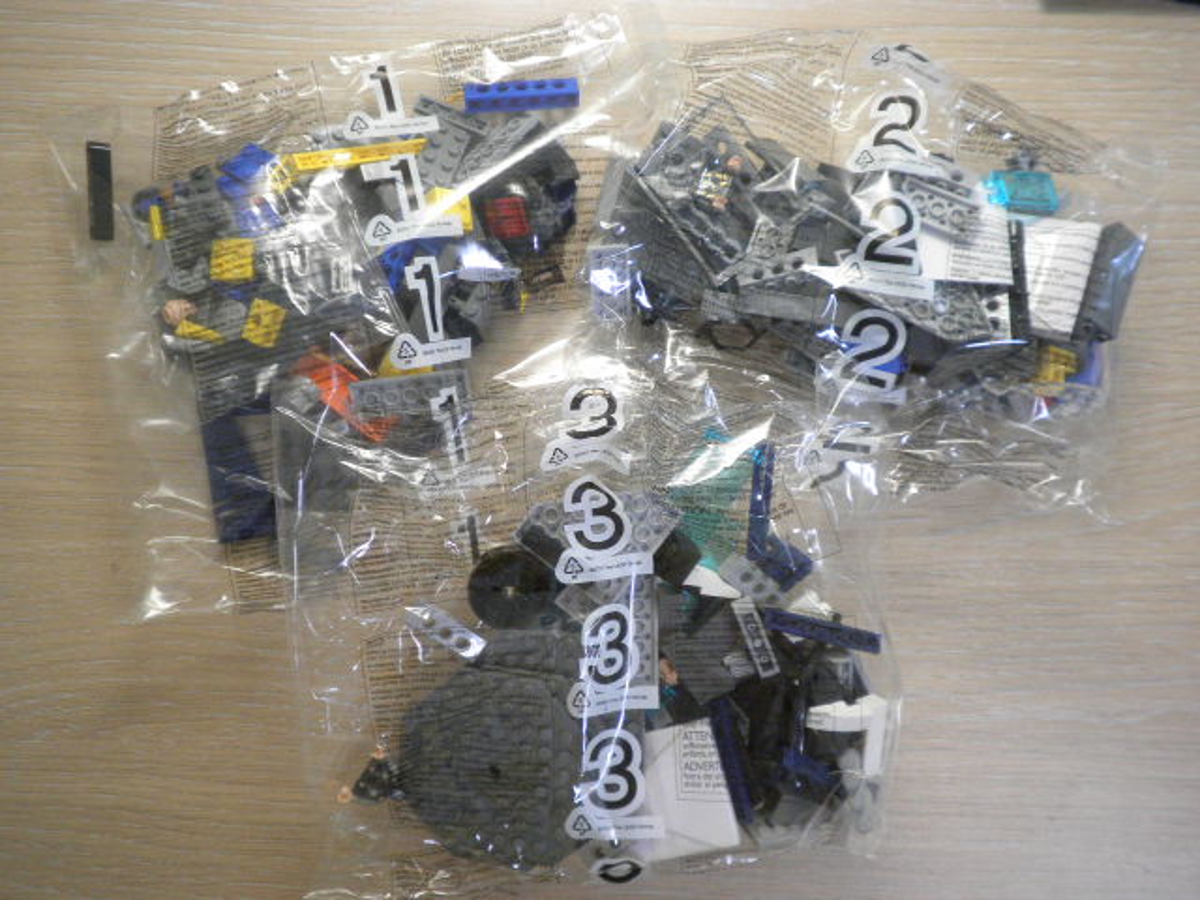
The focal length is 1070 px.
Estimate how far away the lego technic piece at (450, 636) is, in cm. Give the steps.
Opposite edges: (404, 608), (483, 650)
Actual size ≈ 3.7 cm
Size in the image = √((483 - 404)² + (650 - 608)²) = 89 px
Depth = focal length × actual size / size in the image = 1070 × 3.7 / 89 = 44.5 cm
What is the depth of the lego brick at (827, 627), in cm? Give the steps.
Opposite edges: (761, 616), (881, 644)
Actual size ≈ 5.0 cm
Size in the image = √((881 - 761)² + (644 - 616)²) = 123 px
Depth = focal length × actual size / size in the image = 1070 × 5.0 / 123 = 43.5 cm
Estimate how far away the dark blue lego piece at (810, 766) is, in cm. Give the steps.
Opposite edges: (783, 757), (836, 782)
Actual size ≈ 2.4 cm
Size in the image = √((836 - 783)² + (782 - 757)²) = 59 px
Depth = focal length × actual size / size in the image = 1070 × 2.4 / 59 = 43.5 cm
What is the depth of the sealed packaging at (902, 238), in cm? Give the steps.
Opposite edges: (591, 255), (1144, 252)
Actual size ≈ 23.0 cm
Size in the image = √((1144 - 591)² + (255 - 252)²) = 553 px
Depth = focal length × actual size / size in the image = 1070 × 23.0 / 553 = 44.5 cm
